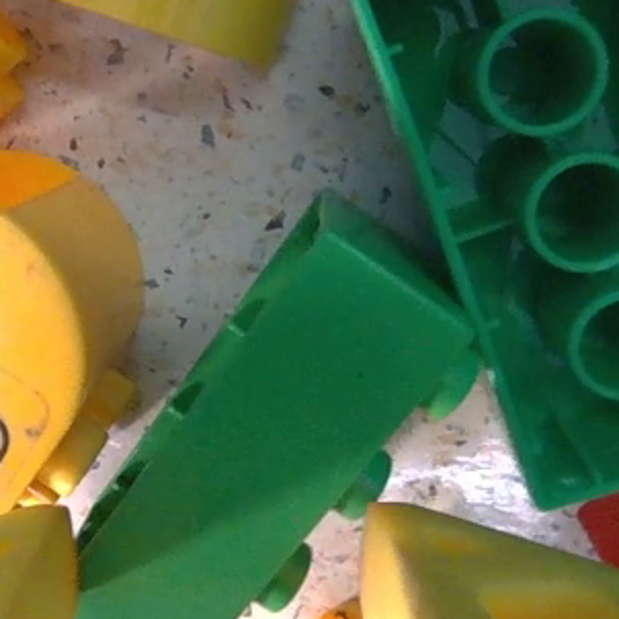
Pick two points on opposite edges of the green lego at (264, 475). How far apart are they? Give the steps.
Actual size ~ 2.1 cm
Endpoints: (166, 404), (322, 517)
Size in the image = sqrt((322 - 166)**2 + (517 - 404)**2) = 193 px
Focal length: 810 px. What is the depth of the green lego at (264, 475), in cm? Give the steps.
Distance = focal length * actual size / size in the image = 810 * 2.1 / 193 = 8.8 cm
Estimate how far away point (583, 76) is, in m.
0.085
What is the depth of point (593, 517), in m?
0.107
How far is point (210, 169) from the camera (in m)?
0.113
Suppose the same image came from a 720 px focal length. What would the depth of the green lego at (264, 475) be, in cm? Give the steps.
Distance = focal length * actual size / size in the image = 720 * 2.1 / 193 = 7.8 cm
